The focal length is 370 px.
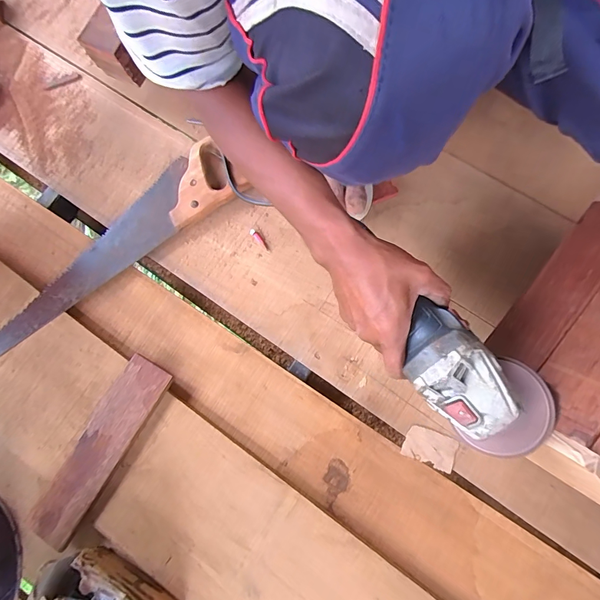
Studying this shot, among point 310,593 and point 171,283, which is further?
point 171,283

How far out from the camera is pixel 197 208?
0.544m

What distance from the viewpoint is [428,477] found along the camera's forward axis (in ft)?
1.569

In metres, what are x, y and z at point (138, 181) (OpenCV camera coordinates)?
(-0.255, -0.187, 0.581)

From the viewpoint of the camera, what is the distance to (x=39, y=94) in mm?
616

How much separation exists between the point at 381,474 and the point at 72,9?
3.004 feet

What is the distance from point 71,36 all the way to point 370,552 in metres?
0.936

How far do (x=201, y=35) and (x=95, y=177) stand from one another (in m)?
0.392

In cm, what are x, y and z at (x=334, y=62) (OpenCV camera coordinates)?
(1.5, -10.2, 15.7)

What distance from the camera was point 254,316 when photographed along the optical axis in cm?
53.3

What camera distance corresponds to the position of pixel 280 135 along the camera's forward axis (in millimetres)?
213

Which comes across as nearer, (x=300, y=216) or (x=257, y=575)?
(x=300, y=216)

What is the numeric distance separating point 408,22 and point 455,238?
1.414ft

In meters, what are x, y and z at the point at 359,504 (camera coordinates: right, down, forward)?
(0.078, 0.265, 0.476)

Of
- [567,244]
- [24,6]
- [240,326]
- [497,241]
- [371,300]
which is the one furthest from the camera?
[24,6]

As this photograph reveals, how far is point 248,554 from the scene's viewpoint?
45.7 centimetres

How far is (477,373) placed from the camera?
0.304 meters

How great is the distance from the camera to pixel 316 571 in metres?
0.448

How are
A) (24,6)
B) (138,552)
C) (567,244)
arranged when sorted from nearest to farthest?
(567,244), (138,552), (24,6)

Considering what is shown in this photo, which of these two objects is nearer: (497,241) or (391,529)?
(391,529)

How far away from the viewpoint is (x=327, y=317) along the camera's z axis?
1.724 ft

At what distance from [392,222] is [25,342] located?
1.814 feet

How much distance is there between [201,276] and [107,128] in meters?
0.310
